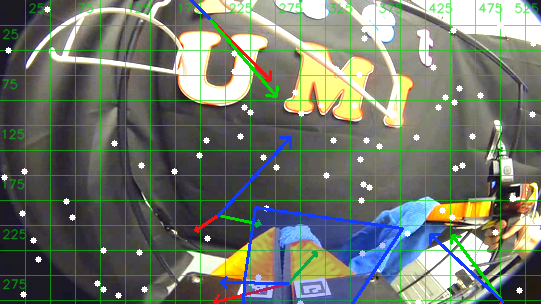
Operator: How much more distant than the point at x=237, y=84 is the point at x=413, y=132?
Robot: 178 millimetres
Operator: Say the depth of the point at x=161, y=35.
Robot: 492 millimetres
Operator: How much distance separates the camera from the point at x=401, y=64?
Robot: 653 millimetres
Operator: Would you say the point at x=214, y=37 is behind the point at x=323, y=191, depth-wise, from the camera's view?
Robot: Nope
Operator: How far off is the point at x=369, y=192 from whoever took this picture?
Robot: 907 millimetres
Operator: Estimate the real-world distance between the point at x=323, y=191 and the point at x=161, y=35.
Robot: 1001 millimetres
